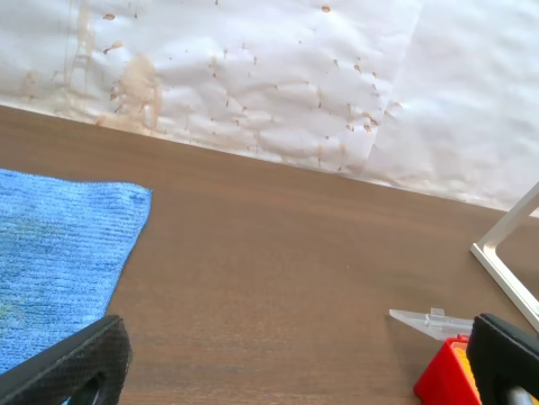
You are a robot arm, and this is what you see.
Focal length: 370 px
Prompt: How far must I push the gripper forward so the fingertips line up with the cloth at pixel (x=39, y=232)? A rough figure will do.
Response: 200 mm

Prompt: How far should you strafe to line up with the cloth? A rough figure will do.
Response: 244 mm left

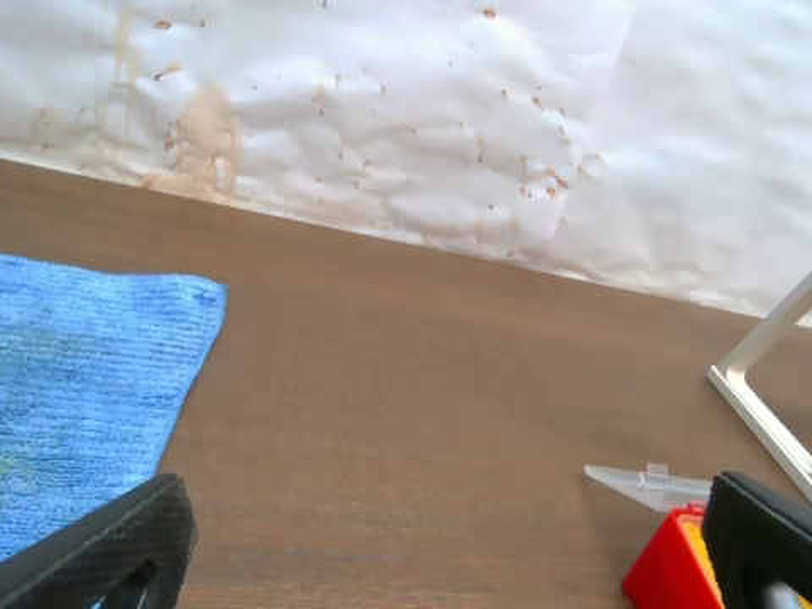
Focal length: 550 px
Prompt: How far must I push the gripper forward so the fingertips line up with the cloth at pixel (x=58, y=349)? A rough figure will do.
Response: 200 mm

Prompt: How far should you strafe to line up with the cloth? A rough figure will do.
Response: 244 mm left

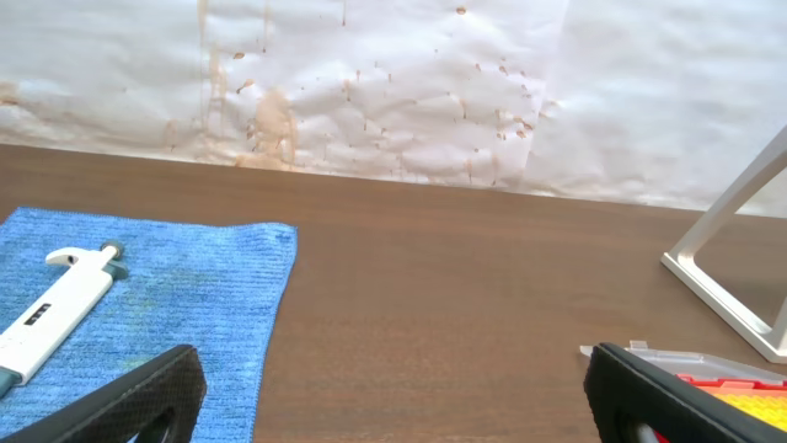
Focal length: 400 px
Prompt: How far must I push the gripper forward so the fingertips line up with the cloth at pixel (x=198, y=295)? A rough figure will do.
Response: 200 mm

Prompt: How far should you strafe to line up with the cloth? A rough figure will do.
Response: 177 mm left

